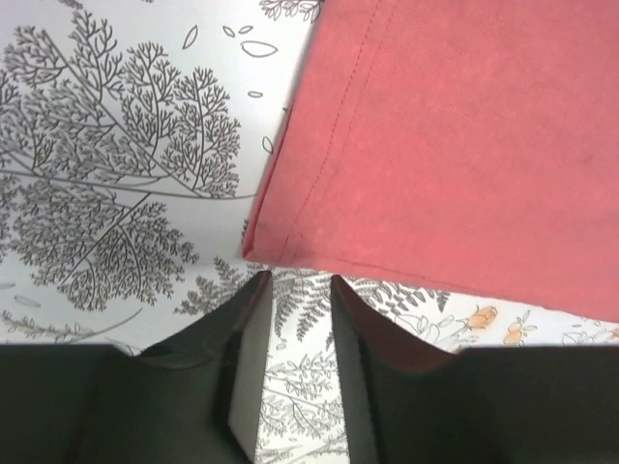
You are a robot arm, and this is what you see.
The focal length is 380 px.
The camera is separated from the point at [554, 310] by 23.8 cm.
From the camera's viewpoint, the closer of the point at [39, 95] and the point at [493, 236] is the point at [39, 95].
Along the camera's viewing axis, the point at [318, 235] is 16.0 cm out.
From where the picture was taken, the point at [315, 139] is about 13.9 cm away.
